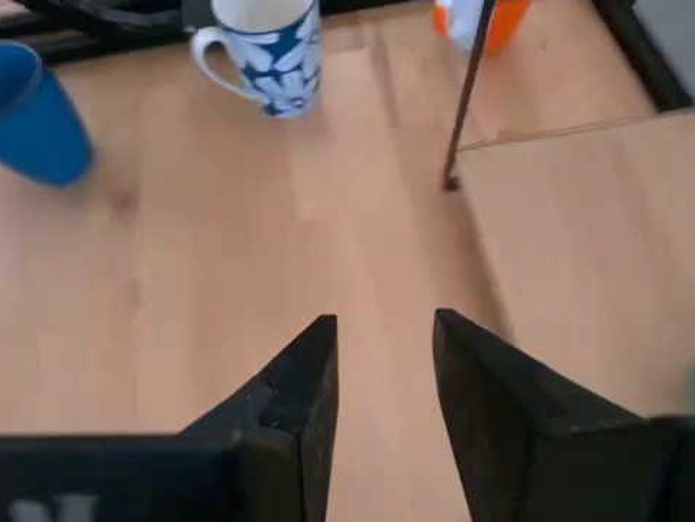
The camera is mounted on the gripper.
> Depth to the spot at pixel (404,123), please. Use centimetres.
45.0 centimetres or so.
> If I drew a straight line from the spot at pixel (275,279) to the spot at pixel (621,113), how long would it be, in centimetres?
About 35.4 centimetres.
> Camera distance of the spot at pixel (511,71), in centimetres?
It's about 47.3 centimetres away.
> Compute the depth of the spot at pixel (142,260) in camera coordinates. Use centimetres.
I'd say 39.9 centimetres.
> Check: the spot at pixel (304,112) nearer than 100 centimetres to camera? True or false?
true
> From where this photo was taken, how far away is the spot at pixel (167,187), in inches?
Approximately 17.0 inches.
